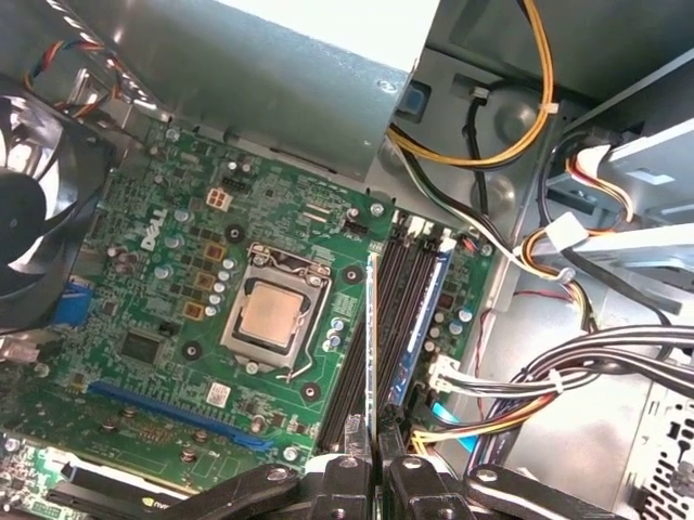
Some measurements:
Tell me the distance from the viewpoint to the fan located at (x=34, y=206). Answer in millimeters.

It's roughly 168mm from the lens.

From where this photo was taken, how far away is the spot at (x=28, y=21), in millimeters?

The spot at (x=28, y=21) sits about 170mm away.

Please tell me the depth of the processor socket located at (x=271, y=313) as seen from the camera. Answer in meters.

Maybe 0.255m.

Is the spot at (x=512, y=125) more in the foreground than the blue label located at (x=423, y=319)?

No

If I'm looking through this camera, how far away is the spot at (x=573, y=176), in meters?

That's 0.224m.

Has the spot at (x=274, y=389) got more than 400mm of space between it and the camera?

No

